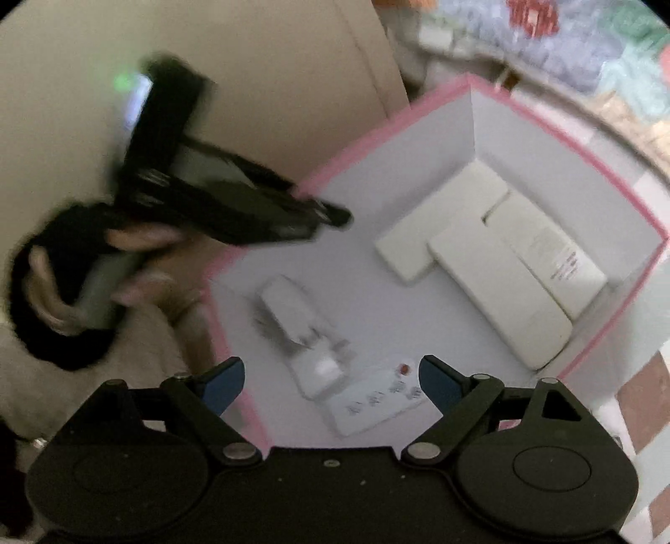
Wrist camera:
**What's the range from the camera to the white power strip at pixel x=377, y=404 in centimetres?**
24.1 centimetres.

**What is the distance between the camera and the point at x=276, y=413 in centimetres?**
21.3 centimetres.

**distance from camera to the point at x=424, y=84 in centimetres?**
29.3 centimetres.

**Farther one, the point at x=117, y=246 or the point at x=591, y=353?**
The point at x=591, y=353.

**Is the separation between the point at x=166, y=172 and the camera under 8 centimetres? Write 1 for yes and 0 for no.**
0

